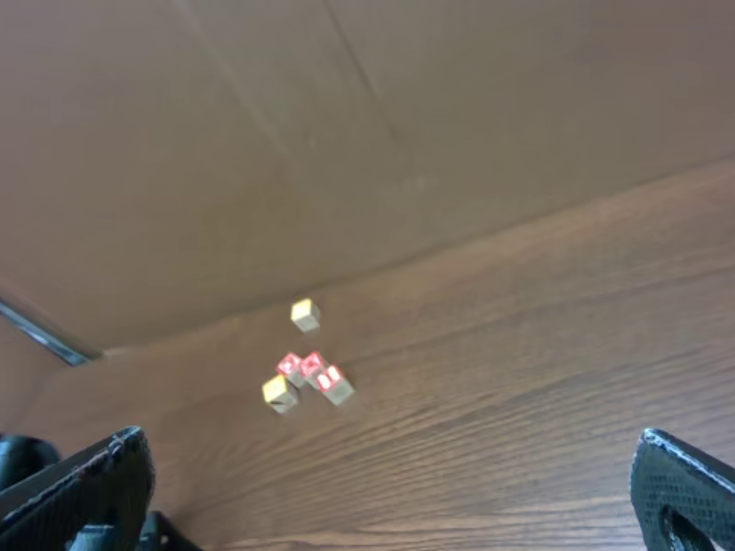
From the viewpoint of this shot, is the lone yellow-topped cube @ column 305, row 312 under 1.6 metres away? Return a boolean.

True

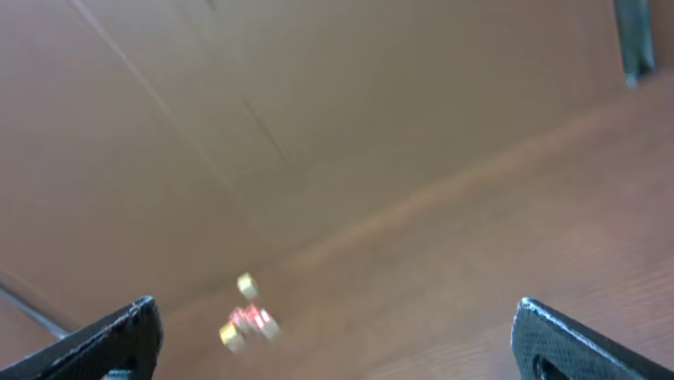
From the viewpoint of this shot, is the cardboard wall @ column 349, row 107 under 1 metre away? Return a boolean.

True

